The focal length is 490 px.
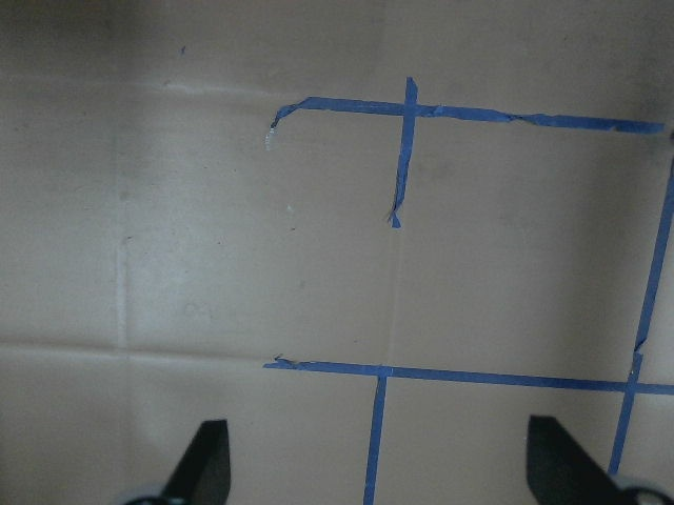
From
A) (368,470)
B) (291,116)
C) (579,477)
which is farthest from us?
(368,470)

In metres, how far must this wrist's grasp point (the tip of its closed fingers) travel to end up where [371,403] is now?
0.329

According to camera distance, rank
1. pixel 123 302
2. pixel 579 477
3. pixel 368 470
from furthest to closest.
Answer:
1. pixel 368 470
2. pixel 123 302
3. pixel 579 477

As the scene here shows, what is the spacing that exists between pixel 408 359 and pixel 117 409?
28.7 cm

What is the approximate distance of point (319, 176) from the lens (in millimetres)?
431

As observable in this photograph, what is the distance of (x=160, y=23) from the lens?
1.329 feet

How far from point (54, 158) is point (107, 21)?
0.126m

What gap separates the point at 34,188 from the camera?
1.420 feet

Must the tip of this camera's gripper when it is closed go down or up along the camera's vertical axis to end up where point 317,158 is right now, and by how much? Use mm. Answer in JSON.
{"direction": "up", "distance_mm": 140}

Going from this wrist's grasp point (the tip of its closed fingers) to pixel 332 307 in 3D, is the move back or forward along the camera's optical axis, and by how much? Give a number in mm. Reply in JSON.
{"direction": "forward", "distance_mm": 296}

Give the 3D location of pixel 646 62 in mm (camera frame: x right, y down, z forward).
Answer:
(259, -160, 410)

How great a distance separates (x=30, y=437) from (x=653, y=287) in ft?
2.026

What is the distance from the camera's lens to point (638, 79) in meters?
0.413

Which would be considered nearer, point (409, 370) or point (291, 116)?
point (291, 116)

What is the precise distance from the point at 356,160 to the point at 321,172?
32 millimetres

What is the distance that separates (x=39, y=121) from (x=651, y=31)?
0.524 m

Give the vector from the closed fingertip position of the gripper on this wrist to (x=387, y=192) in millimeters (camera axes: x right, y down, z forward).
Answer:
(31, -111, 274)

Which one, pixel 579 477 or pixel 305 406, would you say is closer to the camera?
pixel 579 477

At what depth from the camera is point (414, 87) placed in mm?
416

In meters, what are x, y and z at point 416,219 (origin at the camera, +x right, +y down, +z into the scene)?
(0.069, -0.030, 0.439)

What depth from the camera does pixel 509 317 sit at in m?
0.458

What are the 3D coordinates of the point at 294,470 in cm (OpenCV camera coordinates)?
(-4.5, 21.9, 49.1)

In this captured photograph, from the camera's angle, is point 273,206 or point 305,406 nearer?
point 273,206

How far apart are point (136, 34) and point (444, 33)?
0.257 m

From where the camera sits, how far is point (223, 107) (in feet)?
1.375

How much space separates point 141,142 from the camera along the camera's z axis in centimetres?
42.5

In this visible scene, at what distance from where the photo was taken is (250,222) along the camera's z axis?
439mm
